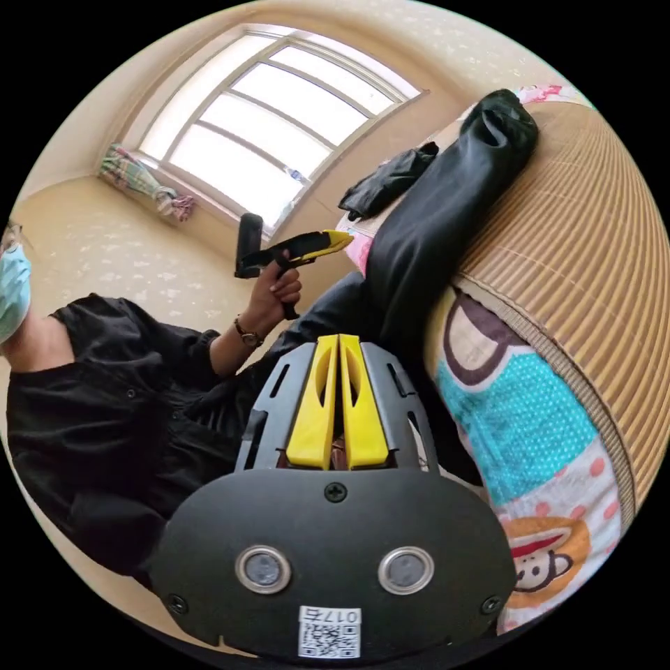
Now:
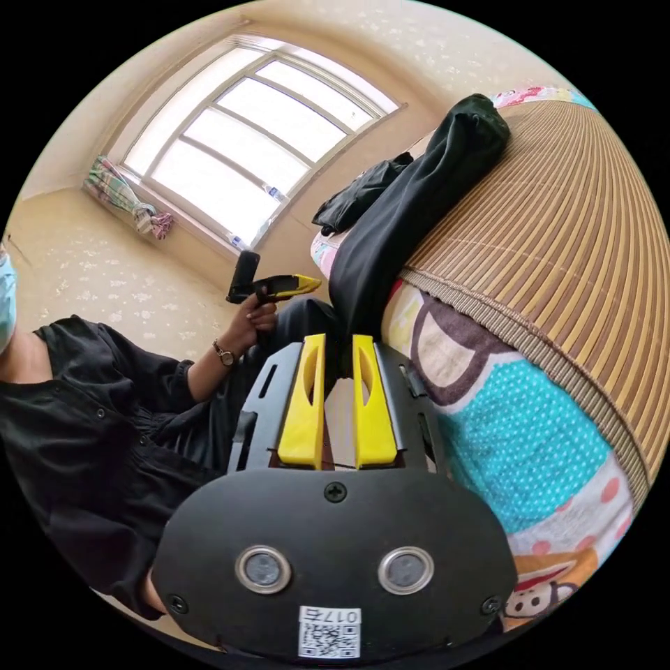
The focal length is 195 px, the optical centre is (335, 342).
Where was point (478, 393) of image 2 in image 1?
[498, 376]
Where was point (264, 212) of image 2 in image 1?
[286, 195]
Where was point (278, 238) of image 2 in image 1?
[301, 220]
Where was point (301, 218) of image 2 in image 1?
[326, 201]
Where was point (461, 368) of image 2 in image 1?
[486, 355]
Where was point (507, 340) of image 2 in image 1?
[522, 335]
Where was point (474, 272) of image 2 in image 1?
[501, 275]
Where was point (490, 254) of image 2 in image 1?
[514, 260]
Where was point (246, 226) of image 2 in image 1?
[269, 208]
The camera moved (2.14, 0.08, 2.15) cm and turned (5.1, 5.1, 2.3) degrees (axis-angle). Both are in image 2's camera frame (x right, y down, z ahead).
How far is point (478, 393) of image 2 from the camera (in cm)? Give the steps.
Same point in image 1: (498, 376)
Lens distortion: too large to triangulate
Depth by eye ≈ 7.7 cm
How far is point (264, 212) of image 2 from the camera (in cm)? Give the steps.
Same point in image 1: (286, 195)
Lens distortion: too large to triangulate
Depth by eye ≈ 127.8 cm
